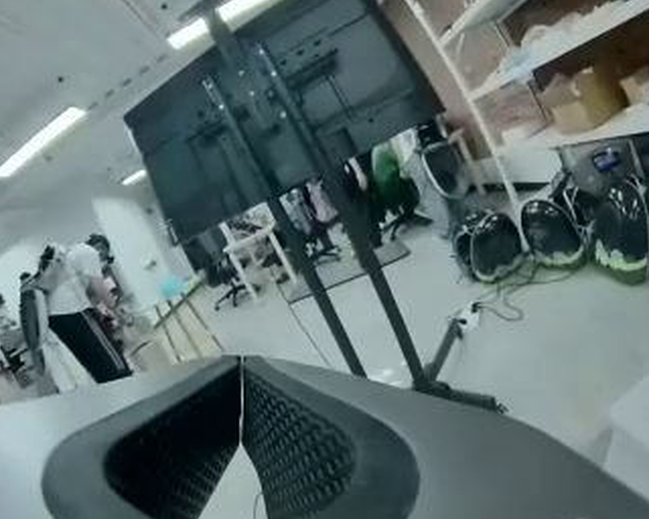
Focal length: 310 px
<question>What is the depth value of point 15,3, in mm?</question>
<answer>852 millimeters, roughly.</answer>
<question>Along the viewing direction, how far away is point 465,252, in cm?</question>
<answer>About 191.9 centimeters.</answer>
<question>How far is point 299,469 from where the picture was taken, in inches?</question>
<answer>Close to 3.2 inches.</answer>
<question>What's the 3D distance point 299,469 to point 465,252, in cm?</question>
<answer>About 203.8 centimeters, straight-line.</answer>
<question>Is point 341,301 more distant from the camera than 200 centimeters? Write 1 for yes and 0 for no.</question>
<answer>1</answer>
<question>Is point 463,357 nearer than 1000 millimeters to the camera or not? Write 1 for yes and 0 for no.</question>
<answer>0</answer>
